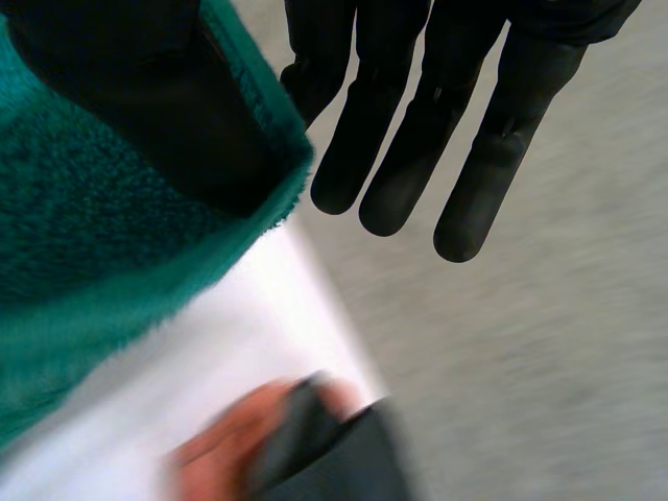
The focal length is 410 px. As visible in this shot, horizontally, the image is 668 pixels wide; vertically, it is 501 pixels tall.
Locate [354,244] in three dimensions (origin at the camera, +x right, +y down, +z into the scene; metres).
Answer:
(0.037, -0.004, 0.630)

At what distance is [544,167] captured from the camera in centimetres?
51.4

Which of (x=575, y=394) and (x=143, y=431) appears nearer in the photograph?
(x=143, y=431)

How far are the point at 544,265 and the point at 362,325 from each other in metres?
0.28

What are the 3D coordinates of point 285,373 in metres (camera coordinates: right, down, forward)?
(-0.050, 0.140, 0.457)

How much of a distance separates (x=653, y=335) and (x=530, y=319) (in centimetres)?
14.0

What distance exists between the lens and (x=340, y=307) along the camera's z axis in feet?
2.16

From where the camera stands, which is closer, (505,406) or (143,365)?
(143,365)

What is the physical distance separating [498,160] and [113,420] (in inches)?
11.18

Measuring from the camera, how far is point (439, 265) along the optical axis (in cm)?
59.0

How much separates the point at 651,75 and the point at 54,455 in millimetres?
642

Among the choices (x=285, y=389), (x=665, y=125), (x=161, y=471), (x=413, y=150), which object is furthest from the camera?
(x=665, y=125)

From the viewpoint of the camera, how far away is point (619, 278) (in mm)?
508

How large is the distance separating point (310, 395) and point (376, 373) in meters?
0.34

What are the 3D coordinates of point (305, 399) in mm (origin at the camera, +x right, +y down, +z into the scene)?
(-21, 130, 351)

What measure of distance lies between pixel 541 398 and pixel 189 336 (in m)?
0.49

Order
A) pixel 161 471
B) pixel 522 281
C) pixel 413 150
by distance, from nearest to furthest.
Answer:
pixel 413 150, pixel 161 471, pixel 522 281

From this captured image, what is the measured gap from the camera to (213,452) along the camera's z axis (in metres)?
0.28

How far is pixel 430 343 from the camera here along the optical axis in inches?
24.47

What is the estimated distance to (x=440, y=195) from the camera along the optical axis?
56.8 centimetres

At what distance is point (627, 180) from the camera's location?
1.582 ft

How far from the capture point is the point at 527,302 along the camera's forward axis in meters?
0.56

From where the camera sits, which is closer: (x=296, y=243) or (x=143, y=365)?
(x=143, y=365)
